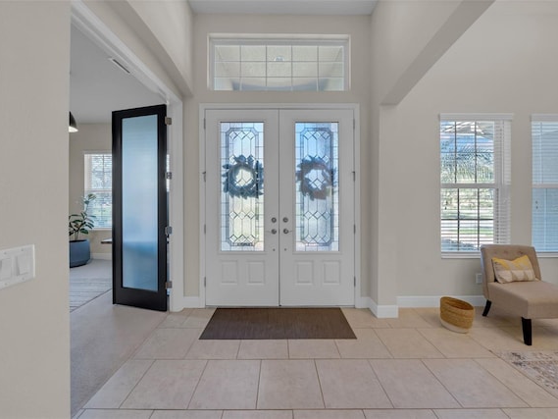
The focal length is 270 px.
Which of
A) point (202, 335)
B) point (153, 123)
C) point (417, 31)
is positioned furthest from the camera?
point (153, 123)

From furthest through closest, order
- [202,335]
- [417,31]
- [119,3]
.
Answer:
[202,335], [417,31], [119,3]

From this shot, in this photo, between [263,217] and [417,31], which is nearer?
[417,31]

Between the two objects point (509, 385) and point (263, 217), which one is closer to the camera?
point (509, 385)

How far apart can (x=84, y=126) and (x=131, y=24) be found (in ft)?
17.3

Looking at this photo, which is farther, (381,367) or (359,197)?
(359,197)

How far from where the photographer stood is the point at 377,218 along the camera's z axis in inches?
122

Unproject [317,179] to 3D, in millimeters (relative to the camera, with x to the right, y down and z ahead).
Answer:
(462, -369, 3329)

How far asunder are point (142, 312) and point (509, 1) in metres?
5.56

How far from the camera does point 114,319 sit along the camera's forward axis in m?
3.04

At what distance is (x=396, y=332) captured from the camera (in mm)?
2765

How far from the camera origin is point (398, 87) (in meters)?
2.68

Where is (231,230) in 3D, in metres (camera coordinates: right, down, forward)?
(-0.57, 0.25, 3.32)

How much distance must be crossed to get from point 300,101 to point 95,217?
18.0 ft

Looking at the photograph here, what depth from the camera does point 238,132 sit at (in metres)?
3.32

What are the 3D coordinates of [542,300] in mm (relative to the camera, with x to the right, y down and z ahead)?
(2409, 833, 2529)

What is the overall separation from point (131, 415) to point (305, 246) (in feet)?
7.24

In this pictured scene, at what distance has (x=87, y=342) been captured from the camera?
99.8 inches

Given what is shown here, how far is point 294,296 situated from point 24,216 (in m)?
2.79

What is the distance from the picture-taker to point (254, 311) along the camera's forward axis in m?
3.22

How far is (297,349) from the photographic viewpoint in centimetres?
243

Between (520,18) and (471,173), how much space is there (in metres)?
1.97

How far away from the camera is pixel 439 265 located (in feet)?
11.1
